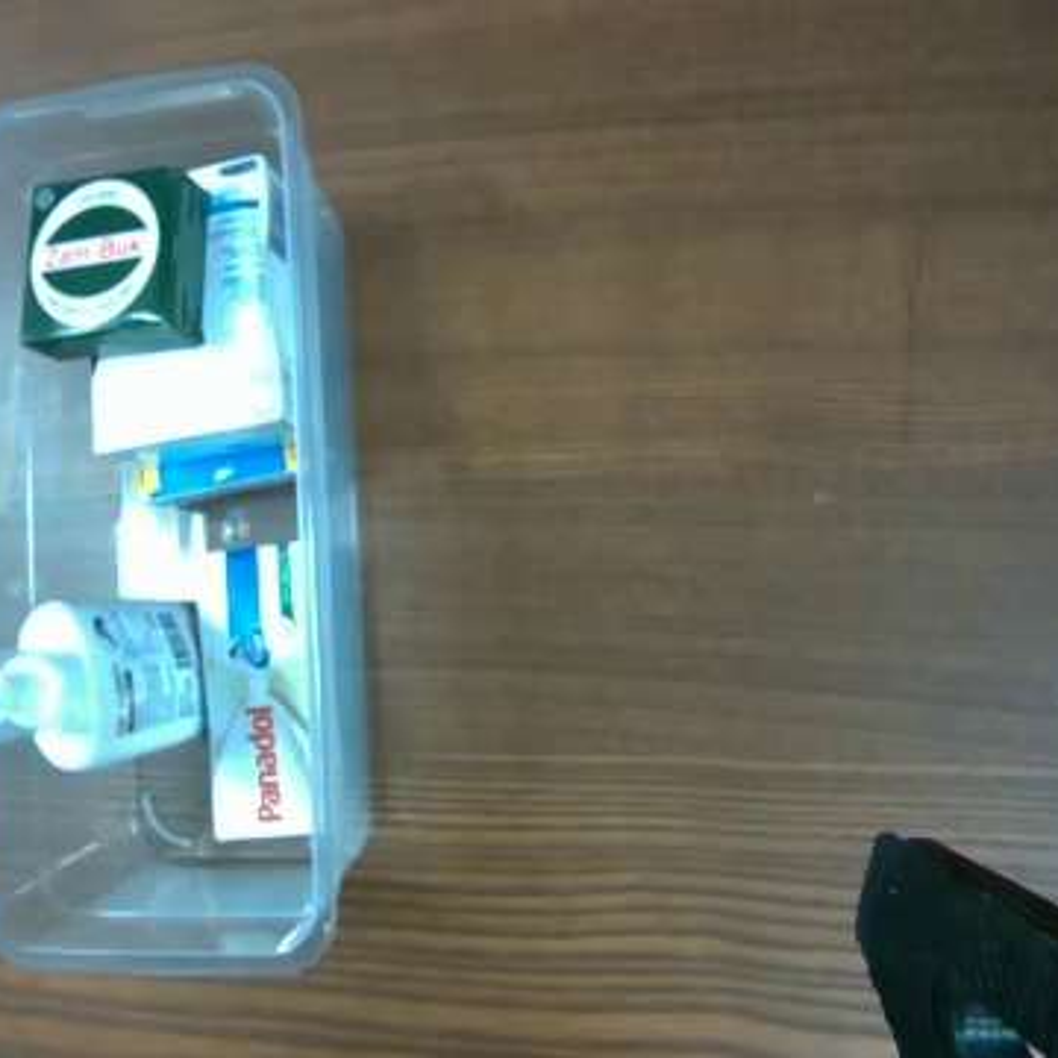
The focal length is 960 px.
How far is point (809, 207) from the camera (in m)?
0.399
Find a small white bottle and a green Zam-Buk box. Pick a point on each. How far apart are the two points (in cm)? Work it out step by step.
Small white bottle: at (95, 689), depth: about 33.6 cm
Green Zam-Buk box: at (121, 224), depth: about 34.4 cm
Difference across the image: about 16.7 cm
Depth difference = 34.4 - 33.6 = 0.8 cm
Total distance = sqrt(difference across the image^2 + depth difference^2) = sqrt(16.7^2 + 0.8^2) = 16.7 cm
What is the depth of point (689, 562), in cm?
39.8
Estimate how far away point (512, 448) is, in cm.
41.4
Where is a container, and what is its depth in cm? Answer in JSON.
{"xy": [116, 891], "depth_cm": 38.6}
